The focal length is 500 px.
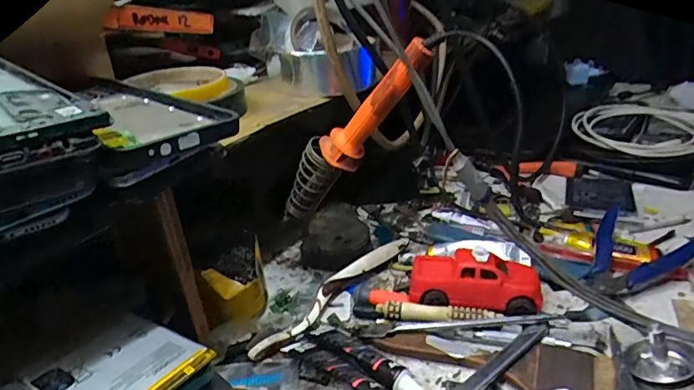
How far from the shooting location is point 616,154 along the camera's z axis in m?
0.574

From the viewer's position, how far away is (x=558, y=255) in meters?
0.426

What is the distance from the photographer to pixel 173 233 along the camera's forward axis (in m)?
0.330

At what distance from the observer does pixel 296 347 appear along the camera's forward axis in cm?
35.2

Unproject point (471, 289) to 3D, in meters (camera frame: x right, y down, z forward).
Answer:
(0.090, 0.069, 0.365)

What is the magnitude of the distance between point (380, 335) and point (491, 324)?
77 millimetres

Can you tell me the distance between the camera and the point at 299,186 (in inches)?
16.14

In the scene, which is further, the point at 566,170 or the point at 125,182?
the point at 566,170

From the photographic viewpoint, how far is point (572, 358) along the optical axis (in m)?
0.320

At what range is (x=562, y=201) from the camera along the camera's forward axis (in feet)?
1.676

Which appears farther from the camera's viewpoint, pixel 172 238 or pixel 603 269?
pixel 603 269

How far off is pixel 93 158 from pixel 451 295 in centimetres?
25.3

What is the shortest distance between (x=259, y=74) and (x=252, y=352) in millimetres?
271

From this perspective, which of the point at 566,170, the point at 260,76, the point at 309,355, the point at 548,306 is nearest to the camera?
the point at 309,355

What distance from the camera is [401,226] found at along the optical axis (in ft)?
1.675

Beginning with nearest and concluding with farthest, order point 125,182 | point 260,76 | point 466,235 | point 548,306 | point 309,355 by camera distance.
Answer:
point 125,182 → point 309,355 → point 548,306 → point 466,235 → point 260,76

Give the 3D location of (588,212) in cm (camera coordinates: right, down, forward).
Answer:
(22.9, 1.6, 47.9)

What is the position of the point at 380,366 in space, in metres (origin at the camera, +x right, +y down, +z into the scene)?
(0.021, 0.109, 0.320)

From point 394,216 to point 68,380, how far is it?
34.7 cm

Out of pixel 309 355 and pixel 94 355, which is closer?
pixel 94 355

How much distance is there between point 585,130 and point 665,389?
41.9cm

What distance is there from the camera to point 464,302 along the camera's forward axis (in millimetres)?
368

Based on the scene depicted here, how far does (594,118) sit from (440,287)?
404mm
